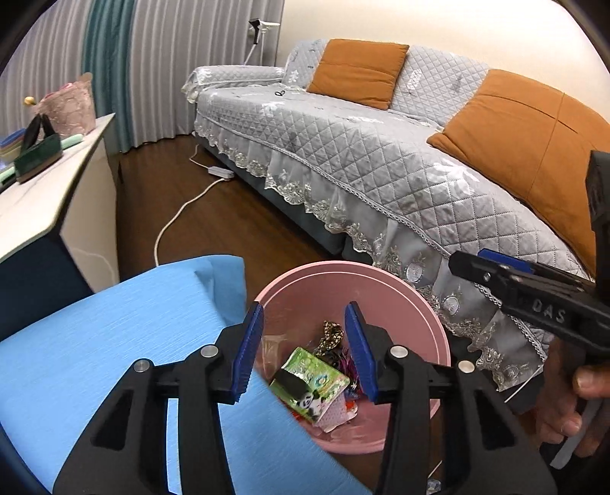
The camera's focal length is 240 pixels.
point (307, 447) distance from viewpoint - 12.7 centimeters
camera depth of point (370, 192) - 47.1 centimeters
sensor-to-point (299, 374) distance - 36.3 centimeters
